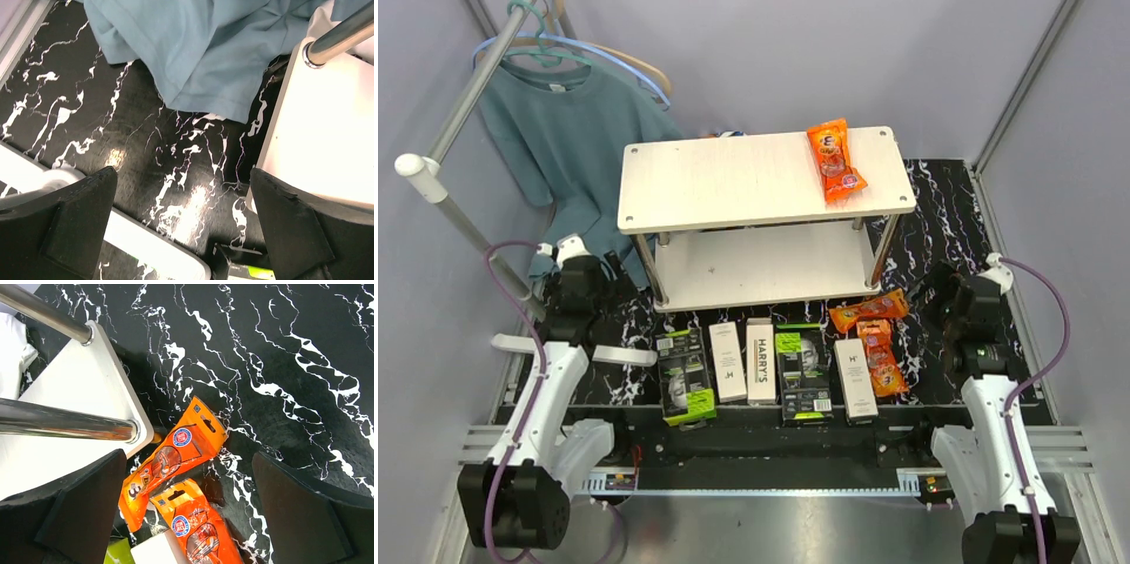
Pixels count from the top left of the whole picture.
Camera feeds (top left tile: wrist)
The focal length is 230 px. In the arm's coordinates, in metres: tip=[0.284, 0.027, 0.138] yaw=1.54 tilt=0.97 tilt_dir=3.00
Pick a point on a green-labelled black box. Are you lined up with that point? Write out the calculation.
Green-labelled black box: at (248, 269)
Where the gripper would land if it went straight down: (169, 168)
Offset right in the image ≈ 0.077 m
Offset up in the image ≈ -0.101 m
Image right, in the arm's axes = (cos(yaw), sin(yaw)) = (cos(1.54), sin(1.54)) = (0.031, 1.000)
Image up, in the arm's axes = (-sin(yaw), cos(yaw)) = (-1.000, 0.031)
Move = offset right × image right + offset up × image up = 0.077 × (0.031, 1.000) + (-0.101) × (-1.000, 0.031) = (0.103, 0.074) m
Goal = tip + move = (0.284, 0.027) + (0.103, 0.074) = (0.387, 0.101) m
Distance to move = √(0.103² + 0.074²) = 0.127 m
Lined up (within 0.02 m)? 0.127 ≥ 0.02, so no
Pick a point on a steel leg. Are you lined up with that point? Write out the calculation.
Steel leg: at (344, 32)
Where the gripper would land if it went straight down: (169, 168)
Offset right in the image ≈ 0.138 m
Offset up in the image ≈ 0.117 m
Image right, in the arm's axes = (cos(yaw), sin(yaw)) = (cos(1.54), sin(1.54)) = (0.031, 1.000)
Image up, in the arm's axes = (-sin(yaw), cos(yaw)) = (-1.000, 0.031)
Move = offset right × image right + offset up × image up = 0.138 × (0.031, 1.000) + 0.117 × (-1.000, 0.031) = (-0.113, 0.142) m
Goal = tip + move = (0.284, 0.027) + (-0.113, 0.142) = (0.171, 0.169) m
Distance to move = √((-0.113)² + 0.142²) = 0.181 m
Lined up (within 0.02 m)? 0.181 ≥ 0.02, so no
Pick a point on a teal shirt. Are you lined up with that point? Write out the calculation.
Teal shirt: at (222, 52)
Where the gripper would land if it went straight down: (169, 168)
Offset right in the image ≈ 0.058 m
Offset up in the image ≈ 0.136 m
Image right, in the arm's axes = (cos(yaw), sin(yaw)) = (cos(1.54), sin(1.54)) = (0.031, 1.000)
Image up, in the arm's axes = (-sin(yaw), cos(yaw)) = (-1.000, 0.031)
Move = offset right × image right + offset up × image up = 0.058 × (0.031, 1.000) + 0.136 × (-1.000, 0.031) = (-0.134, 0.062) m
Goal = tip + move = (0.284, 0.027) + (-0.134, 0.062) = (0.150, 0.089) m
Distance to move = √((-0.134)² + 0.062²) = 0.148 m
Lined up (within 0.02 m)? 0.148 ≥ 0.02, so no
